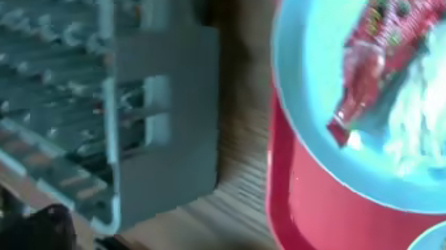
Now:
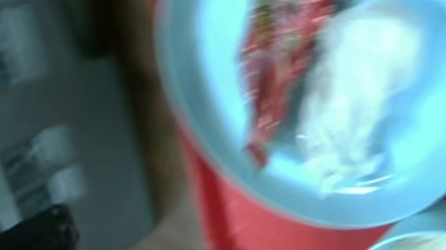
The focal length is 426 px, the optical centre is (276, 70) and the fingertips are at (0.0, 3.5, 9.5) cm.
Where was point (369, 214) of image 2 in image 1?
[431, 202]
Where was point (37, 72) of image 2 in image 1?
[161, 25]
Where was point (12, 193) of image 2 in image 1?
[119, 121]
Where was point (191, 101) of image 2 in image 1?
[284, 78]
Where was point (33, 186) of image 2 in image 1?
[136, 119]
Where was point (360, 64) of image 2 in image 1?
out of view
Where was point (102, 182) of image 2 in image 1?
[183, 135]
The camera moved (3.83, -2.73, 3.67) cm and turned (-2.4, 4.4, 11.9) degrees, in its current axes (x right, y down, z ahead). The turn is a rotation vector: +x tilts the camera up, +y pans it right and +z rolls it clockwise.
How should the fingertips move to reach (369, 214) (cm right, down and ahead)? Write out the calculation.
Same point in image 1: (431, 202)
Lens distortion: small
Without the rotation = (431, 202) rotated by (2.4, -4.4, -11.9) degrees = (415, 150)
Parallax in y = 150 - 214 = -64 px
Pixels from centre = 150 - 70 = 80 px
Depth = (focal length * move down - pixels from centre * move ahead) / parallax = (426 * (-2.73) - 80 * 3.67) / (-64) = (-1162.98 - 293.6) / (-64) = -1456.58 / (-64) = 22.8 cm
Right of the camera = (x - centre x) * depth / focal length = (369 - 276) * 22.8 / 426 = 5.0 cm
Down from the camera = (y - centre y) * depth / focal length = (214 - 70) * 22.8 / 426 = 7.7 cm
From the fingertips = (right, down, depth) - fingertips = (5.0, 7.7, 22.8) - (0.0, 3.5, 9.5) = (5.0, 4.2, 13.3) cm
Between the fingers? no
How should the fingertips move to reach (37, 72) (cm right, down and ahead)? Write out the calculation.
Same point in image 1: (161, 25)
Lens distortion: small
Without the rotation = (161, 25) rotated by (2.4, -4.4, -11.9) degrees = (116, 35)
Parallax in x = 116 - 37 = 79 px
Pixels from centre = 116 - 276 = -160 px
Depth = (focal length * move right - pixels from centre * move ahead) / parallax = (426 * 3.83 - (-160) * 3.67) / 79 = (1631.58 - (-587.2)) / 79 = 2218.78 / 79 = 28.1 cm
Right of the camera ~ -16.0 cm
Down from the camera ~ 0.1 cm
From the fingertips = (right, down, depth) - fingertips = (-16.0, 0.1, 28.1) - (0.0, 3.5, 9.5) = (-16.0, -3.4, 18.6) cm
Between the fingers? no
